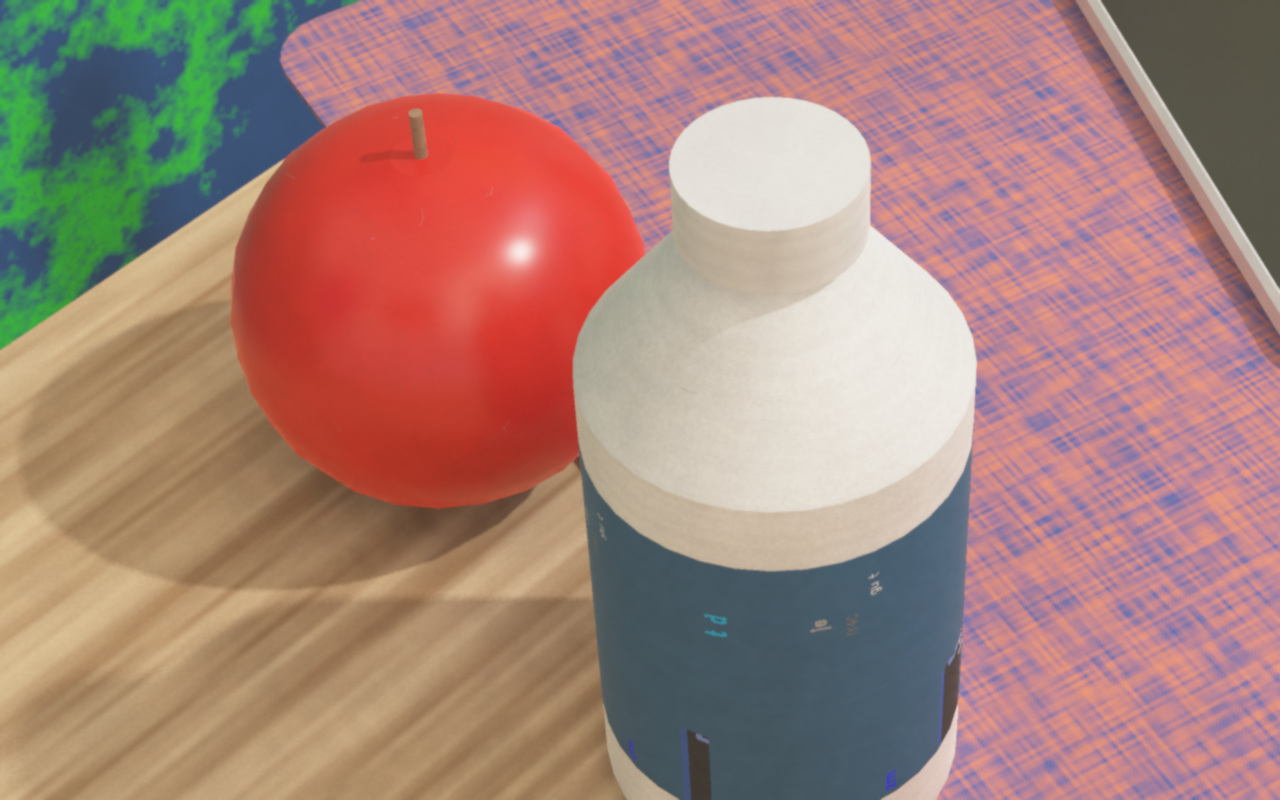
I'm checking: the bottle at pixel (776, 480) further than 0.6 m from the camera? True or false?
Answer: false
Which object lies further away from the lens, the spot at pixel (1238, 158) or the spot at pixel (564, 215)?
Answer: the spot at pixel (1238, 158)
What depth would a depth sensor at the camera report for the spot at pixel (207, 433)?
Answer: 0.580 m
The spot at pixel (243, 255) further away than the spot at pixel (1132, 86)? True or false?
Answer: false
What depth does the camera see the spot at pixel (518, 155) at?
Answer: 0.523 m
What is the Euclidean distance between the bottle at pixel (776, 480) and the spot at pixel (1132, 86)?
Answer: 0.242 m
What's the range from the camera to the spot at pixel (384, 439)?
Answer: 0.518 m
